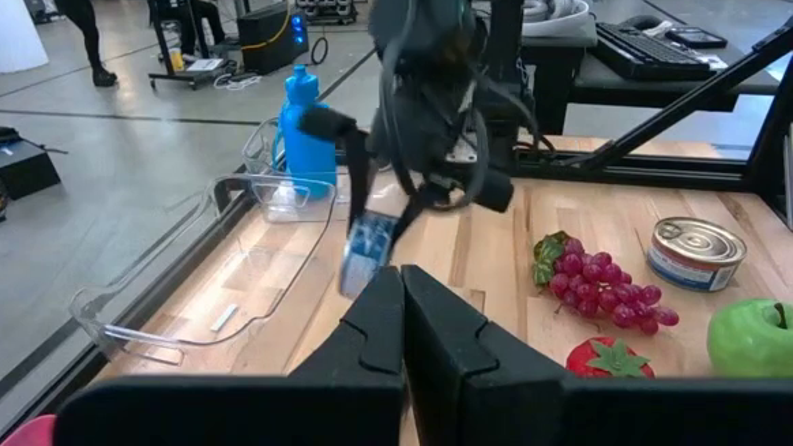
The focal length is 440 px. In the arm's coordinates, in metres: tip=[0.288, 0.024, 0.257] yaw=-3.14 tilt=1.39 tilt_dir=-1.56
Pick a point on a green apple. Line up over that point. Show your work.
Green apple: at (748, 328)
Spot straight below the gripper: below the image
Gap right in the image ≈ 0.287 m
Gap up in the image ≈ 0.170 m
Image right, in the arm's axes = (cos(yaw), sin(yaw)) = (cos(-3.14), sin(-3.14)) = (-1.000, -0.002)
Image up, in the arm's axes = (-sin(yaw), cos(yaw)) = (0.002, -1.000)
Move = gap right · image right + gap up · image up = 0.287 · (-1.000, -0.002) + 0.170 · (0.002, -1.000) = (-0.287, -0.171) m
New position = tip + move = (0.288, 0.024) + (-0.287, -0.171) = (0.001, -0.147) m
Length of the move = √((-0.287)² + (-0.171)²) = 0.334 m
Lined up before moving (within 0.02 m)? 0.334 ≥ 0.02, so no
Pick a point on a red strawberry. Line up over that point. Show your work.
Red strawberry: at (600, 358)
Spot straight below the gripper: below the image
Gap right in the image ≈ 0.159 m
Gap up in the image ≈ 0.149 m
Image right, in the arm's axes = (cos(yaw), sin(yaw)) = (cos(-3.14), sin(-3.14)) = (-1.000, -0.002)
Image up, in the arm's axes = (-sin(yaw), cos(yaw)) = (0.002, -1.000)
Move = gap right · image right + gap up · image up = 0.159 · (-1.000, -0.002) + 0.149 · (0.002, -1.000) = (-0.159, -0.149) m
New position = tip + move = (0.288, 0.024) + (-0.159, -0.149) = (0.129, -0.125) m
Length of the move = √((-0.159)² + (-0.149)²) = 0.218 m
Lined up before moving (within 0.02 m)? 0.218 ≥ 0.02, so no
